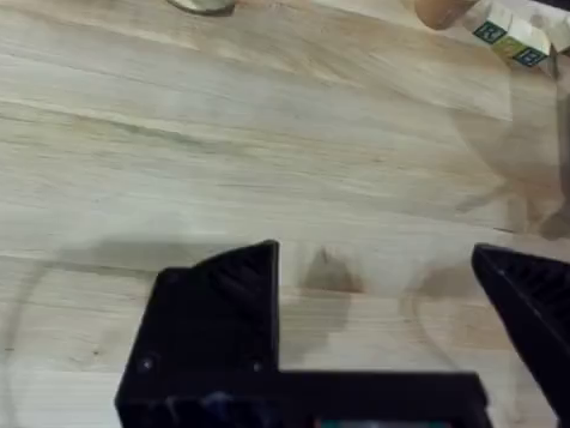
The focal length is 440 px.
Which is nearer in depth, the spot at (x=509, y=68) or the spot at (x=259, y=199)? spot at (x=259, y=199)
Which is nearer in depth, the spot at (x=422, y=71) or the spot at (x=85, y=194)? spot at (x=85, y=194)
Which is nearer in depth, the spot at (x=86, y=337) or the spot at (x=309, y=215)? spot at (x=86, y=337)
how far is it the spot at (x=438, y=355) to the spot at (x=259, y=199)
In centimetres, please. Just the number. 25.6
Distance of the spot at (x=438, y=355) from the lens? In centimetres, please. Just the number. 47.1
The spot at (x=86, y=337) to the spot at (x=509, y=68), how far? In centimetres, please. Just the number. 57.7
